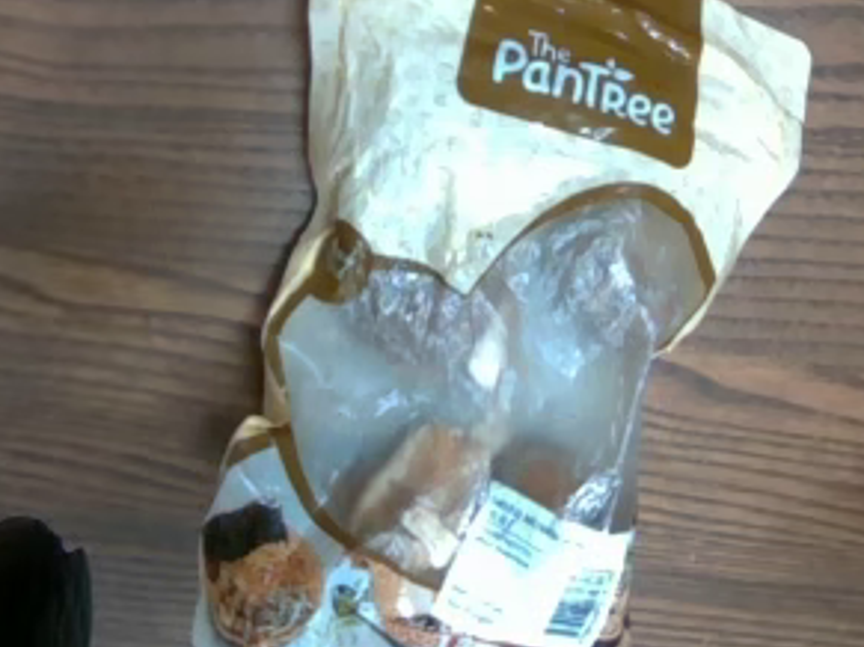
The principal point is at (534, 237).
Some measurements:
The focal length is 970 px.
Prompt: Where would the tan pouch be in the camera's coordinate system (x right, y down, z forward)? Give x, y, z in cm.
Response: 0.8, -3.6, 26.1

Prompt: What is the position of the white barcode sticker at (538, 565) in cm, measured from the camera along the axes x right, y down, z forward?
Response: 0.2, 9.0, 26.6

